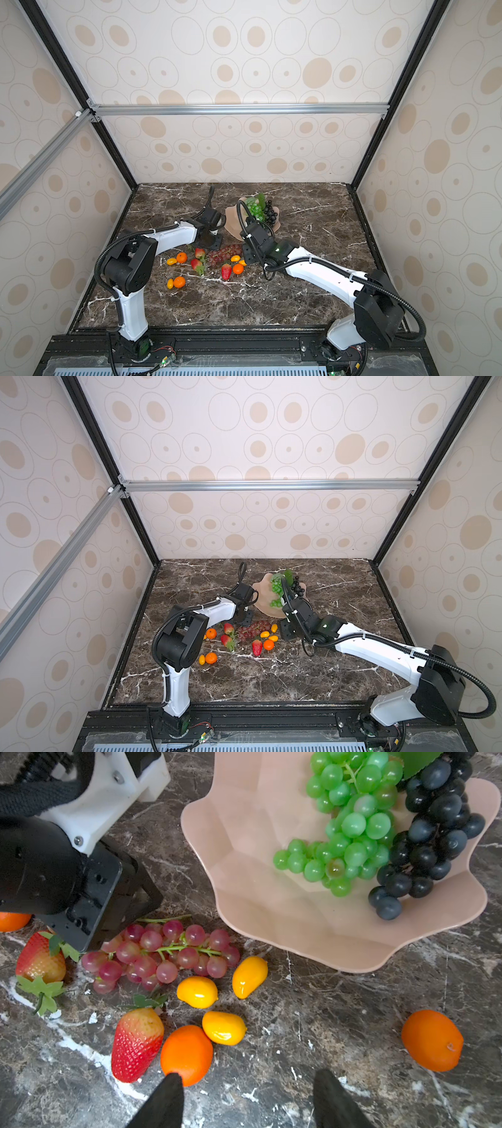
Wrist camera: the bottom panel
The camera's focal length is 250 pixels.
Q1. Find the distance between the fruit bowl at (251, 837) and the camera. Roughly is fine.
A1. 26cm

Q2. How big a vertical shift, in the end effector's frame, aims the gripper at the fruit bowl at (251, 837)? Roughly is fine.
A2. up by 6cm

